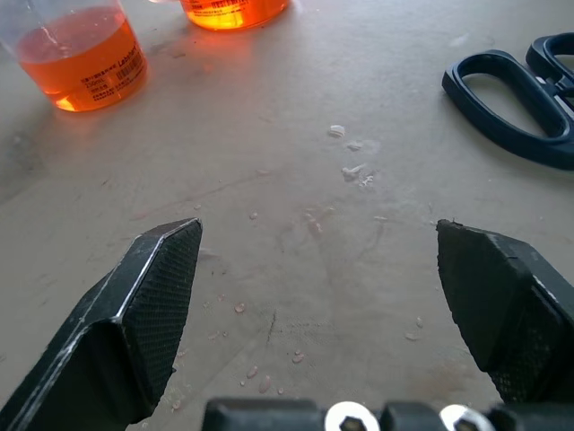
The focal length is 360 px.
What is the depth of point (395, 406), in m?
0.058
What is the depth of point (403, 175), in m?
0.156
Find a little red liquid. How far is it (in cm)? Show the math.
Position in the image: (84, 58)
Edge pixels: (36, 83), (135, 38)
Apparent span = sqrt((135 - 36)^2 + (83 - 38)^2) = 109 px
Real span ≈ 6.1 cm
Depth = focal length * real span / apparent span = 360 * 6.1 / 109 = 20.1 cm
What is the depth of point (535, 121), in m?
0.165
